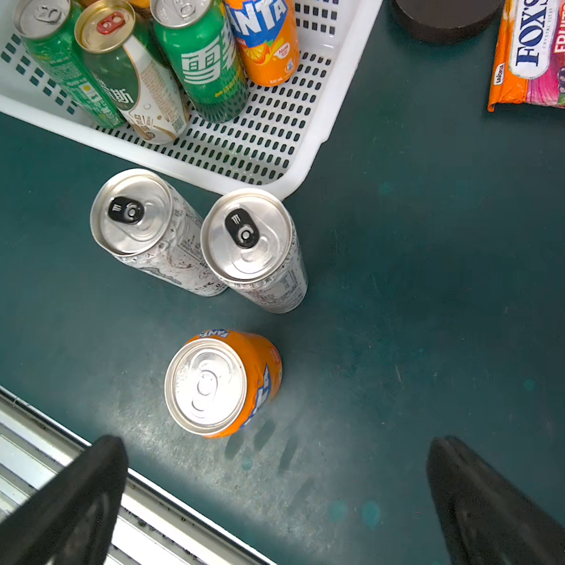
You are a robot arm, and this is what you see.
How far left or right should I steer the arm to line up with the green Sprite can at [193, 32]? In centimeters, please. 6.7cm to the left, approximately.
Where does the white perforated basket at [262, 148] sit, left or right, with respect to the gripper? For the white perforated basket at [262, 148], it's left.
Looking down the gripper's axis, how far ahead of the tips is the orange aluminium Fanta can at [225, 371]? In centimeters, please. Close to 9.1cm.
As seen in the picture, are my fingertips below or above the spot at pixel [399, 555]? In the picture, the fingertips are above the spot at pixel [399, 555].
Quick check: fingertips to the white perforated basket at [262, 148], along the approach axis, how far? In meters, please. Approx. 0.320m.
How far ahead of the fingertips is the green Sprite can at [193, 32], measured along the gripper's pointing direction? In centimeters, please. 25.8cm in the pointing direction.
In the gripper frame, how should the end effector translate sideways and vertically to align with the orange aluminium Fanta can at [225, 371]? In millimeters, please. Shift 30mm to the left and 52mm down.
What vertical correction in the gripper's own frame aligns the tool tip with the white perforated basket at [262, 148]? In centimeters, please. Move 4.9cm up.
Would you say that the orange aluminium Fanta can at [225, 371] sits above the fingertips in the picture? Yes.
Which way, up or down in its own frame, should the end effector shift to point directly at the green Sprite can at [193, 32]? The gripper should go up.
